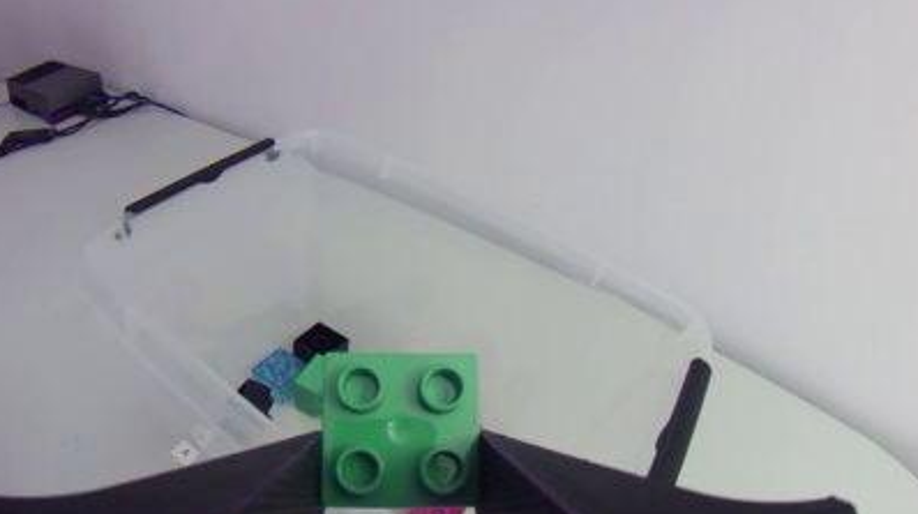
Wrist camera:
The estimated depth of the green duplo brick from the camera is 100 mm.
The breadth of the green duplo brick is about 30 mm.
